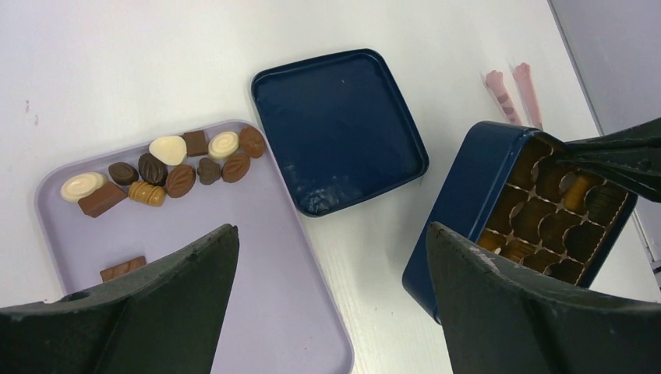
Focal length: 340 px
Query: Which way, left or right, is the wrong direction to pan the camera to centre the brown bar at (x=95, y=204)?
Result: right
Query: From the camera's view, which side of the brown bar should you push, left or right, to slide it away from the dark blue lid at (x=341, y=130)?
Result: right
